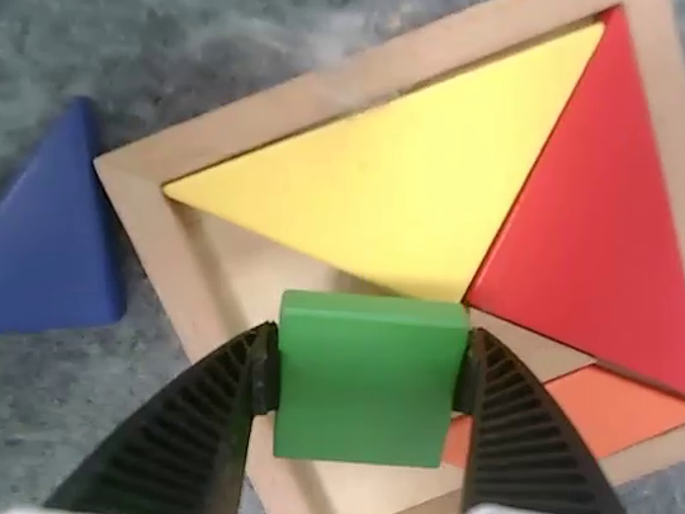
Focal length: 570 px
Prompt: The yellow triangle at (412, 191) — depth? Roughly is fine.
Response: 12 centimeters

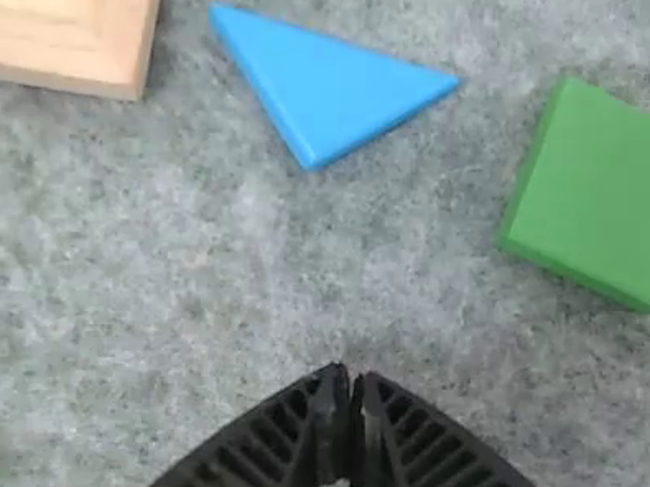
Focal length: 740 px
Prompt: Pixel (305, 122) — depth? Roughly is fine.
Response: 14 centimeters

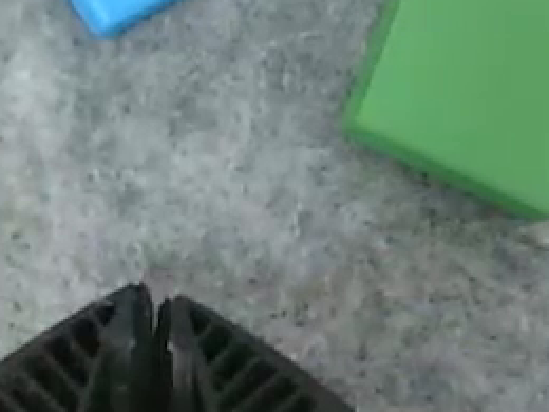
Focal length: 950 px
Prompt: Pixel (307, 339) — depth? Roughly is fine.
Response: 14 centimeters

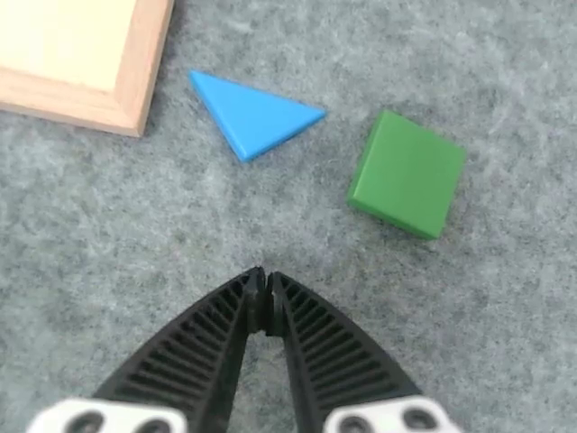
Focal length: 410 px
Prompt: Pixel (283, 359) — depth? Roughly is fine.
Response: 14 centimeters

